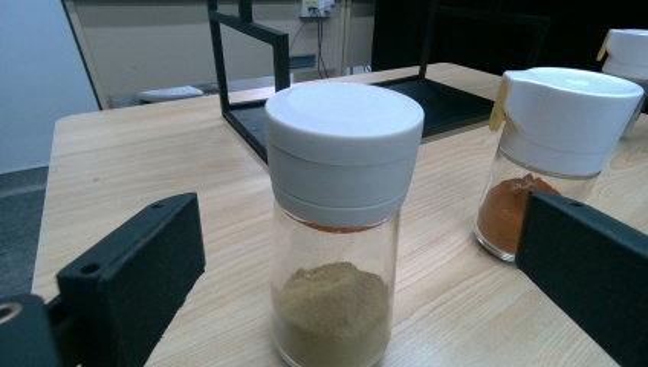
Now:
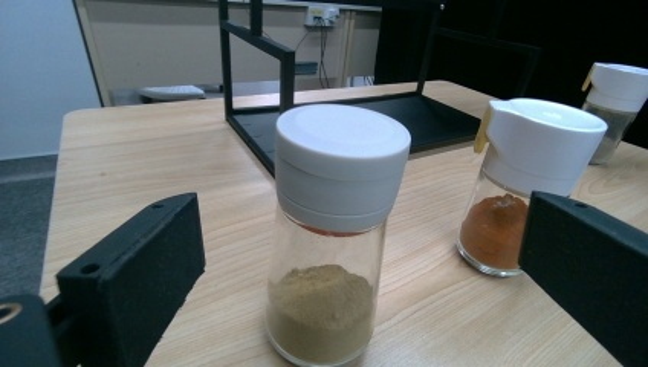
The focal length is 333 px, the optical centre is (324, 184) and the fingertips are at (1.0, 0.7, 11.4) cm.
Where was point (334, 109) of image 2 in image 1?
[332, 86]
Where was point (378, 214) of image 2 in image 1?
[390, 204]
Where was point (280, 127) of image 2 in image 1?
[270, 109]
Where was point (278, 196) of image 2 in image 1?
[275, 191]
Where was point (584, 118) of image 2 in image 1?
[615, 83]
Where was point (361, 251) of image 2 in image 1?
[372, 246]
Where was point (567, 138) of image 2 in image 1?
[598, 106]
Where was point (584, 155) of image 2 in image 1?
[618, 123]
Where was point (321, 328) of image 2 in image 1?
[333, 335]
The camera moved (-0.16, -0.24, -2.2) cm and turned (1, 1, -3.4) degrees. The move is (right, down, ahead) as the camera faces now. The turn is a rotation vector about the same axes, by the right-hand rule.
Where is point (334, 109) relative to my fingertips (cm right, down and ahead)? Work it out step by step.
Match in image 1: (332, 86)
Lens distortion: small
Without the rotation = (332, 86) rotated by (-1, -1, 3.4) degrees = (332, 93)
Shift in y = 93 - 109 = -16 px
Pixels from centre = 93 - 184 = -91 px
Depth = (focal length × move down - pixels from centre × move ahead) / shift = (333 × (-0.24) - (-91) × (-2.2)) / (-16) = (-79.92 - 200.2) / (-16) = -280.12 / (-16) = 17.5 cm
Right of the camera = (x - centre x) × depth / focal length = (334 - 324) × 17.5 / 333 = 0.5 cm
Down from the camera = (y - centre y) × depth / focal length = (109 - 184) × 17.5 / 333 = -3.9 cm
From the fingertips = (right, down, depth) - fingertips = (0.5, -3.9, 17.5) - (1.0, 0.7, 11.4) = (-0.5, -4.6, 6.1) cm
Between the fingers? no
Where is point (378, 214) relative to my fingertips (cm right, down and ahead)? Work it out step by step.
Match in image 1: (390, 204)
Lens distortion: small
Without the rotation = (390, 204) rotated by (-1, -1, 3.4) degrees = (383, 213)
Shift in x = 383 - 378 = 5 px, too small to triangulate
Depth by eye ≈ 16.0 cm
Right of the camera = (x - centre x) × depth / focal length = (378 - 324) × 16.0 / 333 = 2.6 cm
Down from the camera = (y - centre y) × depth / focal length = (214 - 184) × 16.0 / 333 = 1.4 cm
From the fingertips = (right, down, depth) - fingertips = (2.6, 1.4, 16.0) - (1.0, 0.7, 11.4) = (1.6, 0.7, 4.6) cm
Between the fingers? no
